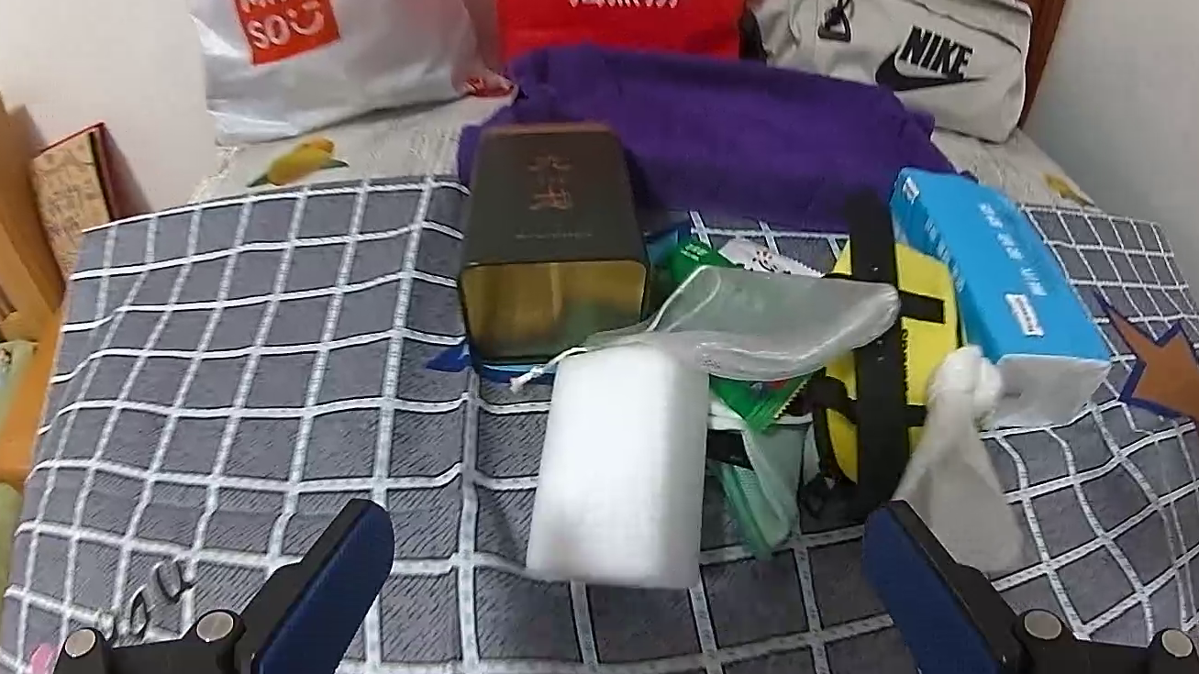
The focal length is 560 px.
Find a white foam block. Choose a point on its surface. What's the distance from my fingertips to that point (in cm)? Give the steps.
Where the fingertips would meet: at (628, 490), depth: about 13.1 cm
White foam block: at (621, 478), depth: about 17.6 cm
Forward = object depth - fingertip depth = 17.6 - 13.1 = 4.5 cm
Right of the fingertips: about -0.2 cm
Down from the fingertips: about 0.8 cm
Total distance = sqrt(forward^2 + right^2 + down^2) = sqrt(4.5^2 + (-0.2)^2 + 0.8^2) = 4.6 cm
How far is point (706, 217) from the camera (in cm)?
34.2
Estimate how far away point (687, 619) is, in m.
0.18
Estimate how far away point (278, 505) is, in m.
0.20
